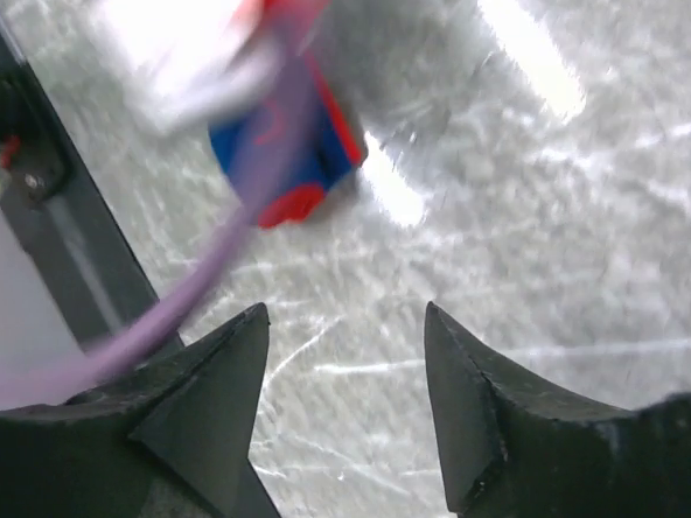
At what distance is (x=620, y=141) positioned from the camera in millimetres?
231

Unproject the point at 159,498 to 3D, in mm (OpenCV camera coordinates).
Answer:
(-29, 38, 73)

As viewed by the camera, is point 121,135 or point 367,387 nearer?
point 367,387

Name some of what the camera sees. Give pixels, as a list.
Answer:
- purple cable (176, 320)

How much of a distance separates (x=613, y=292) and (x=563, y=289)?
0.99 inches

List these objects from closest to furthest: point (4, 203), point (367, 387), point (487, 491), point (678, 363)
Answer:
point (487, 491) < point (678, 363) < point (367, 387) < point (4, 203)

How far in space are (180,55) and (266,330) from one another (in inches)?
3.53

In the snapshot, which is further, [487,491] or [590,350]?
[590,350]

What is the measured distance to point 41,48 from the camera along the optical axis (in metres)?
0.421

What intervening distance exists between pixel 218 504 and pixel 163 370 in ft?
0.110

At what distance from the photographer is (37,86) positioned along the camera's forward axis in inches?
16.92

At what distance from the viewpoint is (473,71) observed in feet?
0.847

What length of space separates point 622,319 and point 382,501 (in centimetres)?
20.4

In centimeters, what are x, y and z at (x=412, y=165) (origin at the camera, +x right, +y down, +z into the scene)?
(4.1, -5.8, 28.1)

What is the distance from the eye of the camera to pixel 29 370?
0.489 metres

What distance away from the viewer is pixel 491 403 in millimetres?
74

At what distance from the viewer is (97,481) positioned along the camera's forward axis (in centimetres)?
5.8

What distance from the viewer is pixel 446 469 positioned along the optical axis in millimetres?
110
